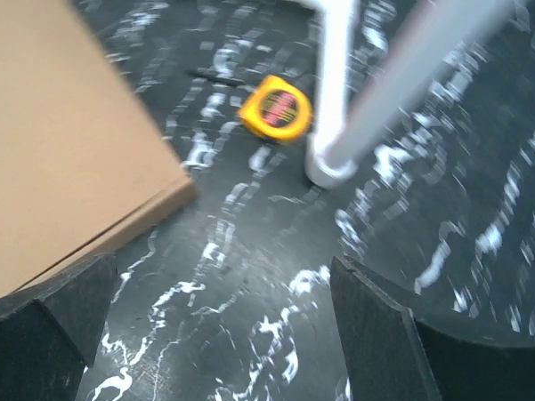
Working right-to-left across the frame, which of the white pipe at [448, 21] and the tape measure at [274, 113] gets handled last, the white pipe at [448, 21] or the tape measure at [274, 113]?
The tape measure.

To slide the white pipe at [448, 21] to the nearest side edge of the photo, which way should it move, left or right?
Right.

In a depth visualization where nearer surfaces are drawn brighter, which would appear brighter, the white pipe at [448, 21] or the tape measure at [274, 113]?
The white pipe.

